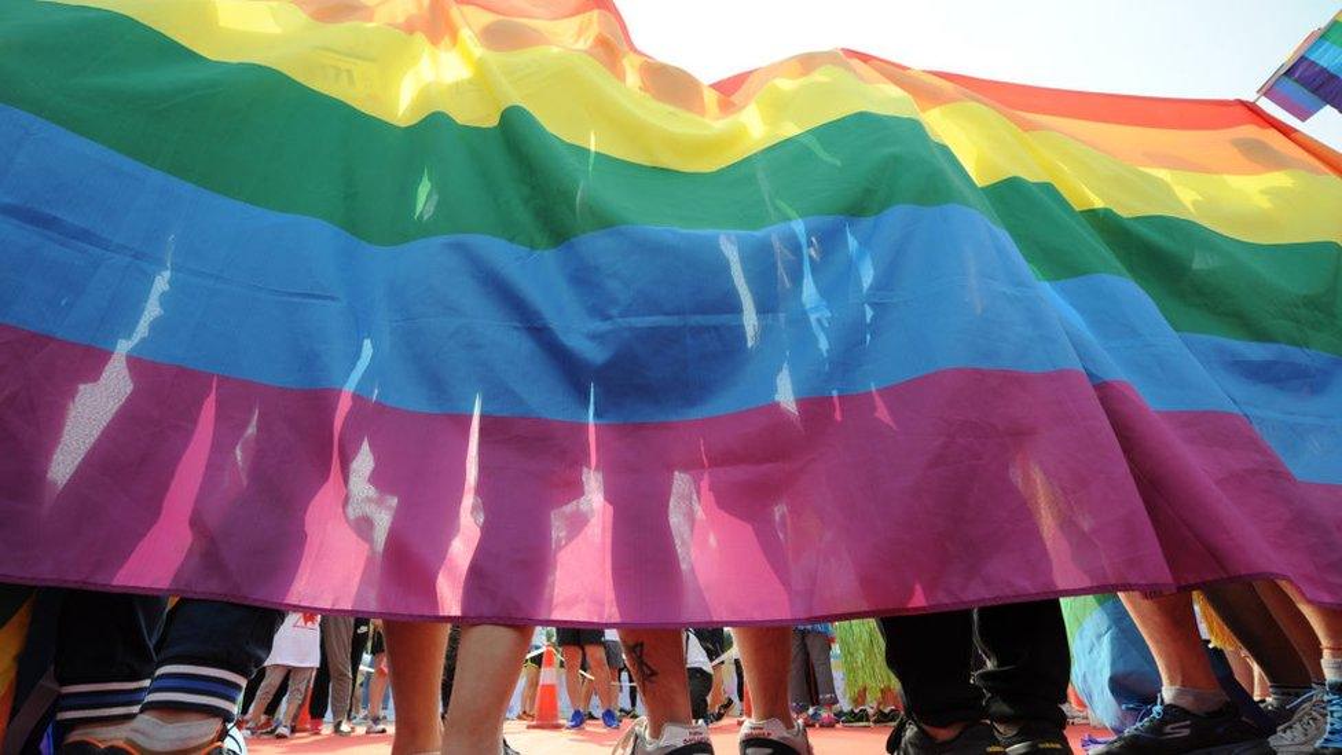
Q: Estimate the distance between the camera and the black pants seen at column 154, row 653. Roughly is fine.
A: 1.4 meters
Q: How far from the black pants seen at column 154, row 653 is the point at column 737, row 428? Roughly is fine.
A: 0.9 meters
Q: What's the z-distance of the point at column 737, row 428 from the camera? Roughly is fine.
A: 1.4 meters
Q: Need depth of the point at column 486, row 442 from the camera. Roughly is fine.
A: 1.3 meters
